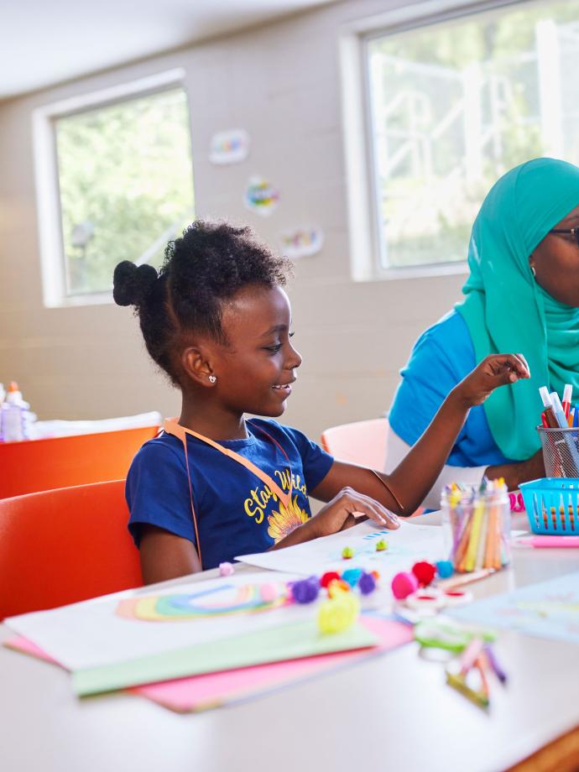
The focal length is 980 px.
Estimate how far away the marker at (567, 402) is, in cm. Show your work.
Edge pixels: (569, 384), (566, 419)
Real span across the view ≈ 4.6 cm
Span in pixels = √((569 - 566)² + (419 - 384)²) = 35 px
Depth = focal length × real span / span in pixels = 980 × 4.6 / 35 = 128.8 cm
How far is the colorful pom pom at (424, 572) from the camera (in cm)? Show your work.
Edge pixels: (424, 561), (424, 587)
Real span across the view ≈ 2.5 cm
Span in pixels = 587 - 561 = 26 px
Depth = focal length × real span / span in pixels = 980 × 2.5 / 26 = 94.2 cm
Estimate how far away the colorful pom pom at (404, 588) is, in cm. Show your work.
Edge pixels: (402, 571), (402, 601)
Real span across the view ≈ 2.6 cm
Span in pixels = 601 - 571 = 30 px
Depth = focal length × real span / span in pixels = 980 × 2.6 / 30 = 84.9 cm
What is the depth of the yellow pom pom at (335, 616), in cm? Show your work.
Edge pixels: (338, 593), (338, 634)
Real span across the view ≈ 3.1 cm
Span in pixels = 634 - 593 = 41 px
Depth = focal length × real span / span in pixels = 980 × 3.1 / 41 = 74.1 cm
